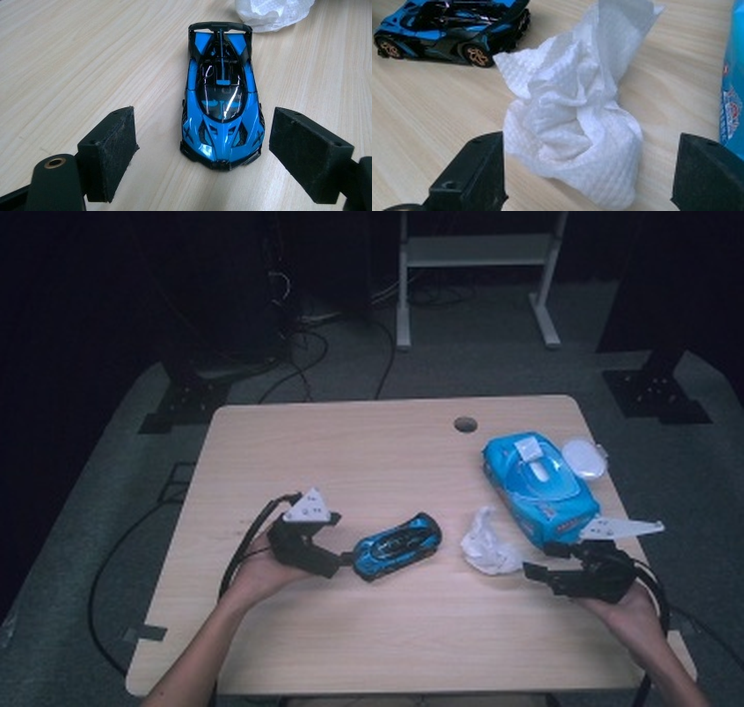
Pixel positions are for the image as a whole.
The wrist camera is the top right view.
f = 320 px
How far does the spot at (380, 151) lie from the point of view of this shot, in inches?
I'd say 8.2 inches.
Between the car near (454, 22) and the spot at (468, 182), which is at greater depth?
Looks like the car near (454, 22).
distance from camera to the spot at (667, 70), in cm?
20.5 centimeters from the camera.
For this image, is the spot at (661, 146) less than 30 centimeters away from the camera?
Yep
